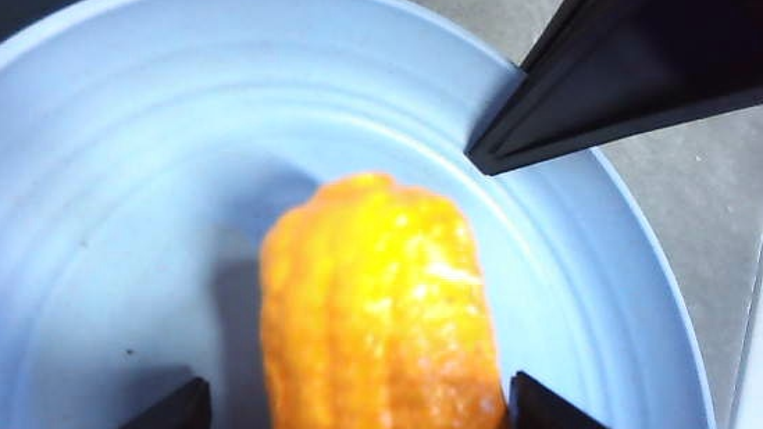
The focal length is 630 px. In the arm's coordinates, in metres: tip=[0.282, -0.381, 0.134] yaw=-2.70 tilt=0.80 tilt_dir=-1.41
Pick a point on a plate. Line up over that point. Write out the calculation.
Plate: at (106, 170)
Going straight down, the gripper lands at: (367, 392)
Offset right in the image ≈ -0.056 m
Offset up in the image ≈ 0.048 m
Image right, in the arm's axes = (cos(yaw), sin(yaw)) = (cos(-2.70), sin(-2.70)) = (-0.904, -0.427)
Image up, in the arm's axes = (-sin(yaw), cos(yaw)) = (0.427, -0.904)
Move = offset right · image right + offset up · image up = -0.056 · (-0.904, -0.427) + 0.048 · (0.427, -0.904) = (0.071, -0.019) m
New position = tip + move = (0.282, -0.381) + (0.071, -0.019) = (0.353, -0.400) m
Length of the move = √(0.071² + (-0.019)²) = 0.073 m
Lined up before the move (within 0.02 m)? 0.073 ≥ 0.02, so no
